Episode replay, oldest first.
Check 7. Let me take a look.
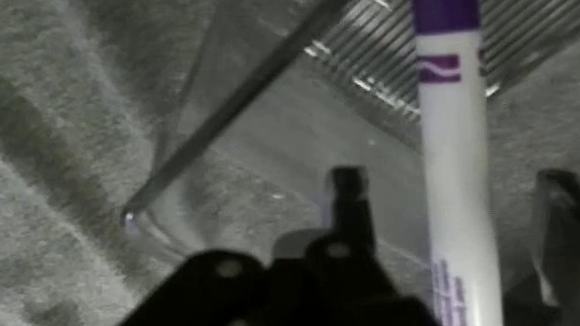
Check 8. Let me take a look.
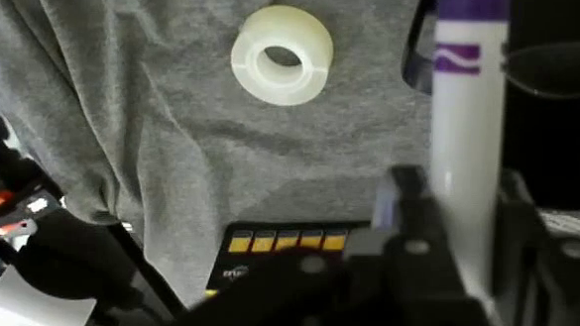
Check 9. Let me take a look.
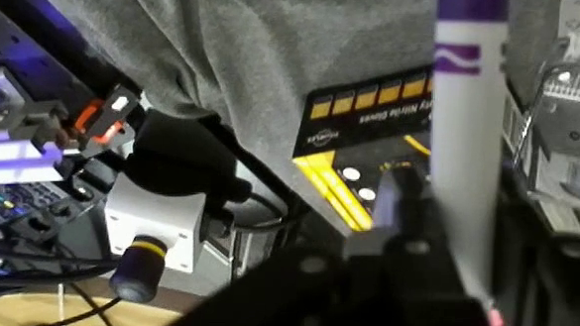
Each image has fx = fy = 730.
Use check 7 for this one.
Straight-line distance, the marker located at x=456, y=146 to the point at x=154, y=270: 16.7 cm.
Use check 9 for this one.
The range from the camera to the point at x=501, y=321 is 14.3 cm.
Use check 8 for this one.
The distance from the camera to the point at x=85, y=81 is 44.1 cm.
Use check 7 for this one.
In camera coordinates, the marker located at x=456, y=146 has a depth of 15.6 cm.
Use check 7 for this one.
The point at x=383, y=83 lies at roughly 21.5 cm from the camera.
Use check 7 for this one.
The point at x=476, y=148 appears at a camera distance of 15.6 cm.
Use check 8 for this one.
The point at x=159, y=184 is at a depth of 49.9 cm.
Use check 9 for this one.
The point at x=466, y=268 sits 14.8 cm from the camera.
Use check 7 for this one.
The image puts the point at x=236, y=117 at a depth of 22.4 cm.
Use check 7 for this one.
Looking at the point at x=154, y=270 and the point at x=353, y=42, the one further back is the point at x=154, y=270.
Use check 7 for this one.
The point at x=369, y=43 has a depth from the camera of 20.5 cm.
